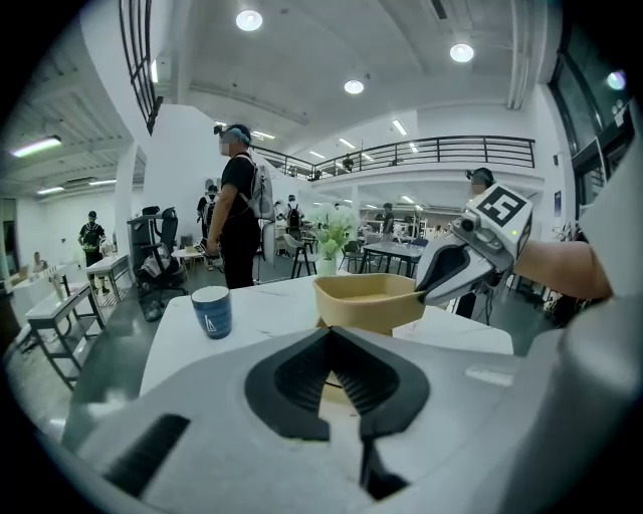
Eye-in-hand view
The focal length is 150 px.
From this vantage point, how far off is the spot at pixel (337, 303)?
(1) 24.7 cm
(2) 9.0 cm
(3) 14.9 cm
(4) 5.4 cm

(3)

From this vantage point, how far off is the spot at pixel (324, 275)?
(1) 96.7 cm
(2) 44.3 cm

(2)

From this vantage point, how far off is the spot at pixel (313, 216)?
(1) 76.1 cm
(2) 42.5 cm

(2)

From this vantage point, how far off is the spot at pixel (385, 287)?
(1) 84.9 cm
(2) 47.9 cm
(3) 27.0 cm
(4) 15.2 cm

(3)

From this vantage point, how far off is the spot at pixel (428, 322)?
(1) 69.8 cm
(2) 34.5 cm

(2)

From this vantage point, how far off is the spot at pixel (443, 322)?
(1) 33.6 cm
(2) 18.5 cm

(1)

